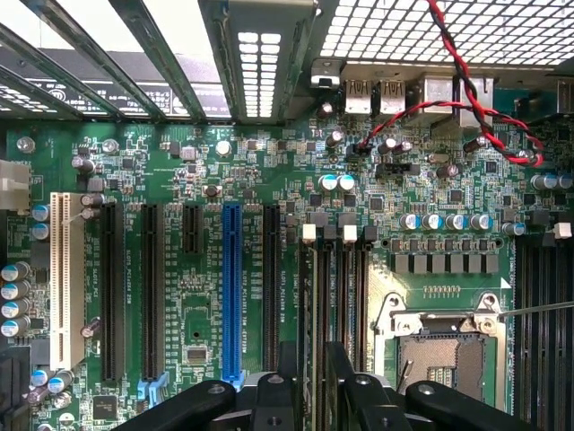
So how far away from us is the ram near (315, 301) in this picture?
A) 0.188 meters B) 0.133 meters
A
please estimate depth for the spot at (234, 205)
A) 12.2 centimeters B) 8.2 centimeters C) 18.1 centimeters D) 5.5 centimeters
C
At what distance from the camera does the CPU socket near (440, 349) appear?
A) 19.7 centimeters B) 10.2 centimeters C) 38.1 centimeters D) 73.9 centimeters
A
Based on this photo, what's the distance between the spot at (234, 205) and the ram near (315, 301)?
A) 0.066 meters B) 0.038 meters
A
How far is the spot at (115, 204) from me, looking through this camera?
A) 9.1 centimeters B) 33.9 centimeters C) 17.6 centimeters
C
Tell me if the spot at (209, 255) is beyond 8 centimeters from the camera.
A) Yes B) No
A
